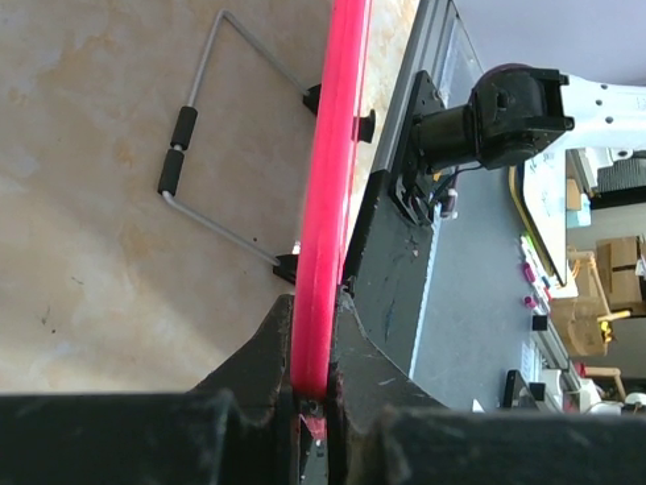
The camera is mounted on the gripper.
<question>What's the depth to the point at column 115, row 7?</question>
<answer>27.6cm.</answer>
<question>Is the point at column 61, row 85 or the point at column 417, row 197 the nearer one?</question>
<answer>The point at column 61, row 85.</answer>
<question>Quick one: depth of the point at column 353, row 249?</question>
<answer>46.2cm.</answer>
